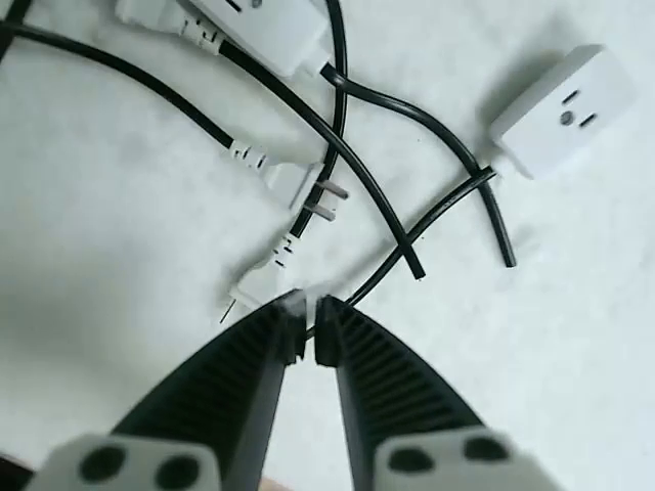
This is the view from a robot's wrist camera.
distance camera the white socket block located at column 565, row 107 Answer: 6.8 inches
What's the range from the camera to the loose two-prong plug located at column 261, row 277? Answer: 8.4 inches
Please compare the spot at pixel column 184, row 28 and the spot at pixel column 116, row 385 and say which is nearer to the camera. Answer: the spot at pixel column 184, row 28
